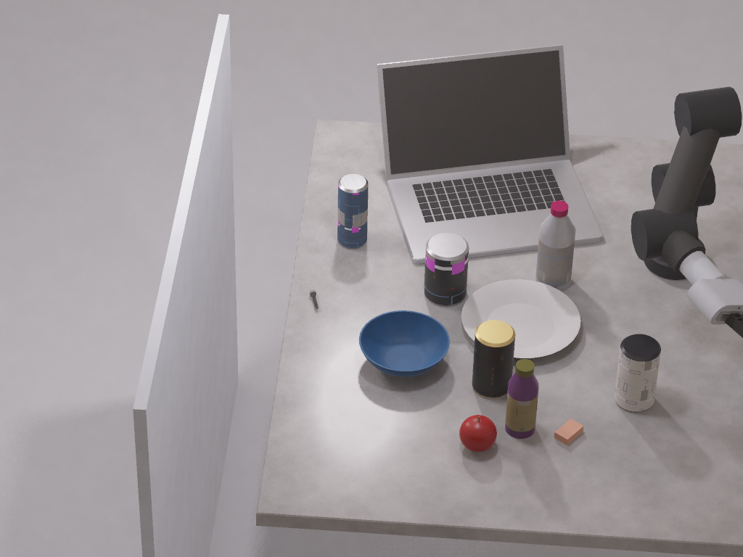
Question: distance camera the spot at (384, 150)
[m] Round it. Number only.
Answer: 4.4

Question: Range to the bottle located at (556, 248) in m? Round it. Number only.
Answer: 4.1

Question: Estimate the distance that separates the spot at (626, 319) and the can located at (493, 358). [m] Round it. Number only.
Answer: 0.3

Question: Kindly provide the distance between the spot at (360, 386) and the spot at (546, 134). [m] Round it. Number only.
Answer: 0.7

